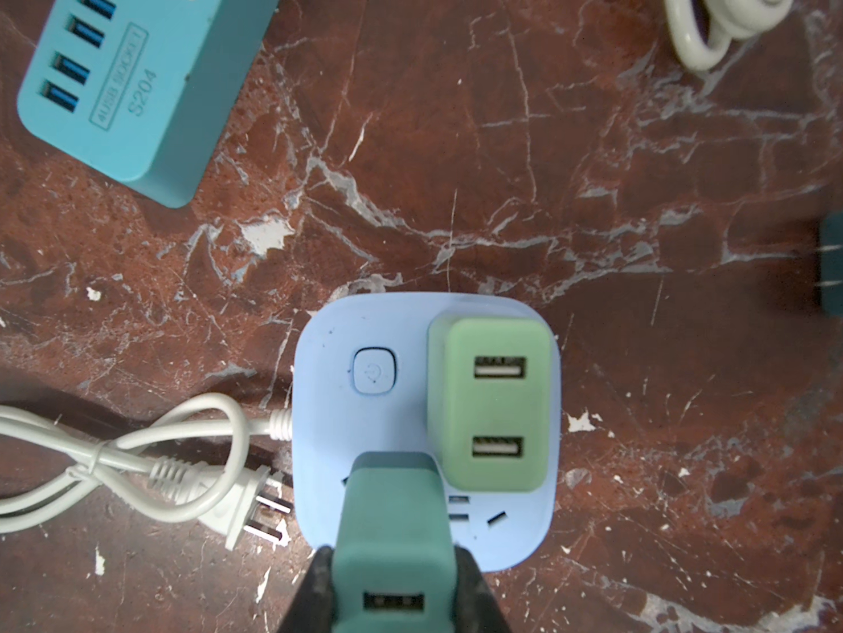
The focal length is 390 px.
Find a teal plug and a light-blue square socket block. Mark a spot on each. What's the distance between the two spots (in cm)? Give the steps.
Teal plug: pixel (392, 571), depth ≈ 7.9 cm
Light-blue square socket block: pixel (138, 69), depth ≈ 13.0 cm
Gap across the image ≈ 15.6 cm
Depth gap = 13.0 - 7.9 = 5.1 cm
Total distance = sqrt(gap across the image^2 + depth gap^2) = sqrt(15.6^2 + 5.1^2) = 16.4 cm
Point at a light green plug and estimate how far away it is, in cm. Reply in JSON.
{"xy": [491, 357], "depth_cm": 9.3}
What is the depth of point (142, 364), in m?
0.169
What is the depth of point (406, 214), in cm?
16.5
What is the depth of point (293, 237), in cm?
16.5
